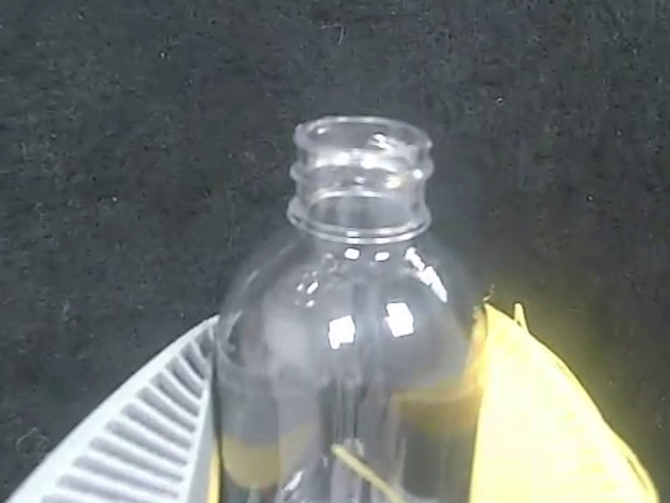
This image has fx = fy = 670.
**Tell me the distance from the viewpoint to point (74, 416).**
Relative to the camera, point (74, 416) sits at a depth of 19.0 cm.

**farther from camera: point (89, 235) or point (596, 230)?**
From the camera's viewpoint, the farther of point (89, 235) and point (596, 230) is point (596, 230).

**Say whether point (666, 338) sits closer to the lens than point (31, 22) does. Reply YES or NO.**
NO.

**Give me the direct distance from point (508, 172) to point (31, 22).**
The vector from point (508, 172) to point (31, 22) has a length of 14.8 cm.

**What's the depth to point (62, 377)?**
The camera sees point (62, 377) at a depth of 18.7 cm.

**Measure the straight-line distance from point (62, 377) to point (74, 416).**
Going straight from point (62, 377) to point (74, 416) covers 1.2 cm.

